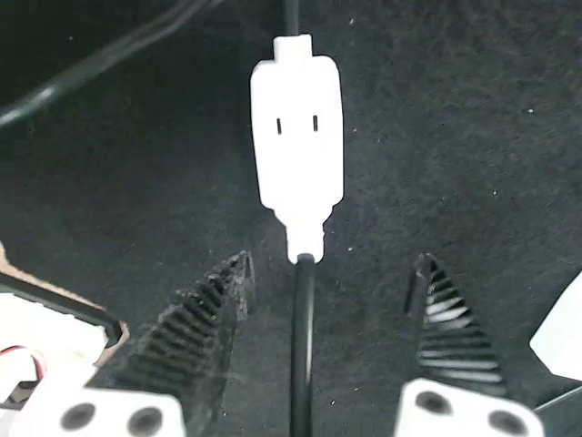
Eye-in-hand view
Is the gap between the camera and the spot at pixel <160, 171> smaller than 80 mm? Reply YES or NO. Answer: NO
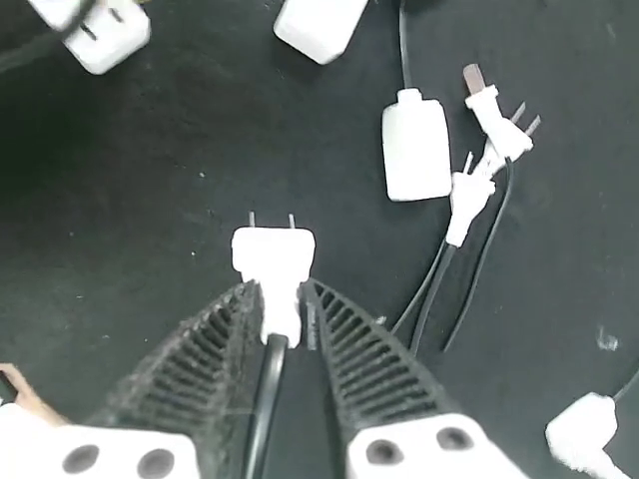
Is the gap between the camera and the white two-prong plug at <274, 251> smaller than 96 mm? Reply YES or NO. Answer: NO
